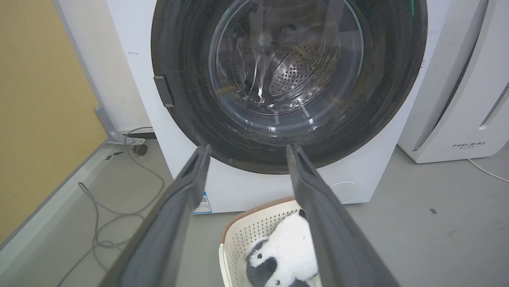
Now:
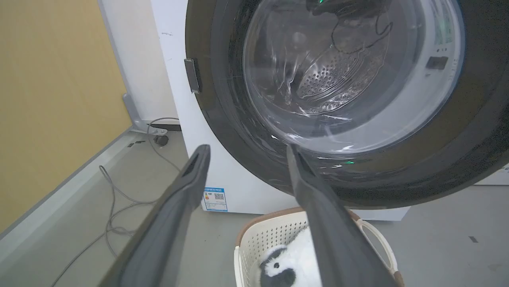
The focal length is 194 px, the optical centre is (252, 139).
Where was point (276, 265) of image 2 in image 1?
[260, 256]
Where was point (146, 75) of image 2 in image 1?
[117, 86]
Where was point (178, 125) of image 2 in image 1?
[153, 133]
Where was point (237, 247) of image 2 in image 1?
[221, 244]
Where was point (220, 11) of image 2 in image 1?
[182, 30]
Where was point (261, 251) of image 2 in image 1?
[246, 245]
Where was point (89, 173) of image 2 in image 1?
[69, 191]
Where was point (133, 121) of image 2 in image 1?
[108, 133]
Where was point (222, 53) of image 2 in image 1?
[189, 68]
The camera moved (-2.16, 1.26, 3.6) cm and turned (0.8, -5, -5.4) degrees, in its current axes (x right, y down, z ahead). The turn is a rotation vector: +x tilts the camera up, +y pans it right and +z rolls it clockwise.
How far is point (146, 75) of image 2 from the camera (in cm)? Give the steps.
In image 1: (117, 86)
Lens distortion: small
Without the rotation = (117, 86) rotated by (-0.8, 5, 5.4) degrees = (146, 81)
Disparity in y = 81 − 75 = 6 px, too small to triangulate
Estimated depth ≈ 94.9 cm
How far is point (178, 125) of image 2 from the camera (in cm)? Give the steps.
In image 1: (153, 133)
Lens distortion: small
Without the rotation = (153, 133) rotated by (-0.8, 5, 5.4) degrees = (174, 128)
Disparity in x = 174 − 178 = -4 px, too small to triangulate
Estimated depth ≈ 109.2 cm
